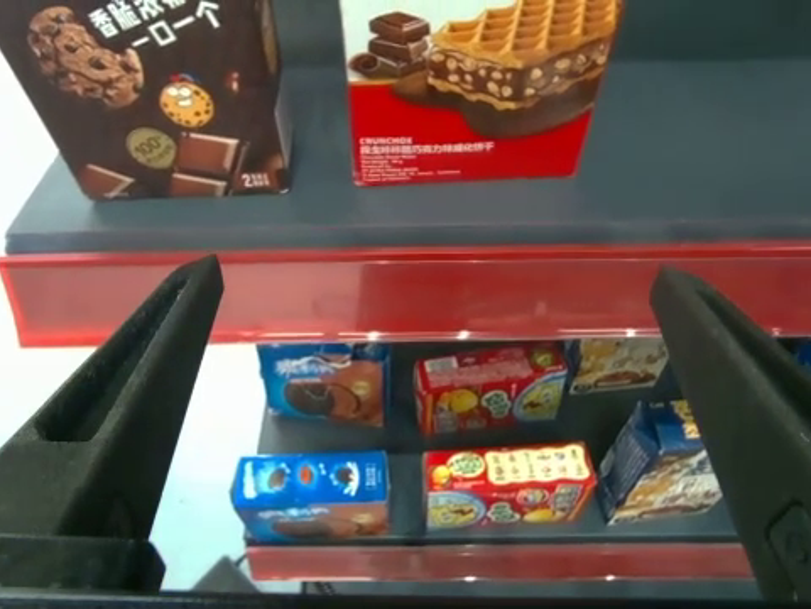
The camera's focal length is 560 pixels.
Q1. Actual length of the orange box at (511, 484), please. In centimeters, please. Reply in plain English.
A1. Tip to tip, the orange box at (511, 484) measures about 14.2cm.

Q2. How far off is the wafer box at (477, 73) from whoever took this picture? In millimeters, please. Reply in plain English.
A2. Seen from the camera, the wafer box at (477, 73) lies at a depth of 198mm.

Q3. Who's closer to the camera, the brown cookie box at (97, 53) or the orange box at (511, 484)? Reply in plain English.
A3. Weighing the brown cookie box at (97, 53) against the orange box at (511, 484) for camera distance, the nearer is the brown cookie box.

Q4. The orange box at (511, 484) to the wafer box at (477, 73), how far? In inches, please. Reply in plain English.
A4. The distance from the orange box at (511, 484) to the wafer box at (477, 73) is 14.1in.

